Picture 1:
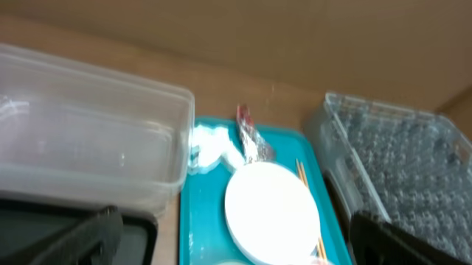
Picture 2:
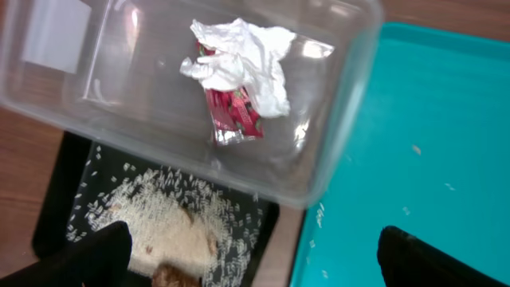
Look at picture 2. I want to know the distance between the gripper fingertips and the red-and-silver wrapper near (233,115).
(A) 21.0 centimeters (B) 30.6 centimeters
A
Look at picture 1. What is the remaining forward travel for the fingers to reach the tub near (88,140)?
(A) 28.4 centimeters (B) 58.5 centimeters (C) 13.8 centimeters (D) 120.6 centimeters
A
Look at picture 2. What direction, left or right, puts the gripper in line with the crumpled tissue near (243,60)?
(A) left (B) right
A
